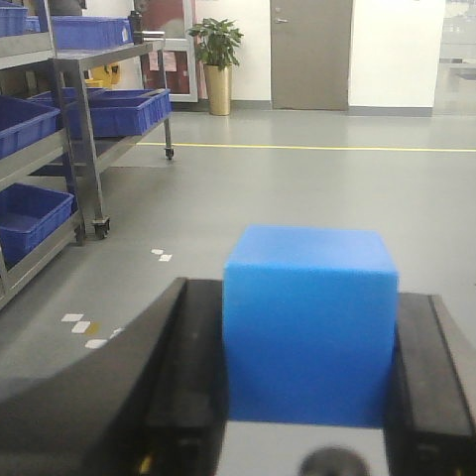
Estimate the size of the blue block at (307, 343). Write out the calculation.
True span ≈ 4.0 cm
Endpoints: (303, 423), (313, 228)
Span in pixels = √((313 - 303)² + (423 - 228)²) = 195 px
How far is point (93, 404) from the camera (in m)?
0.069
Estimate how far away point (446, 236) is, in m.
2.502
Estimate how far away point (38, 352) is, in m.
1.660
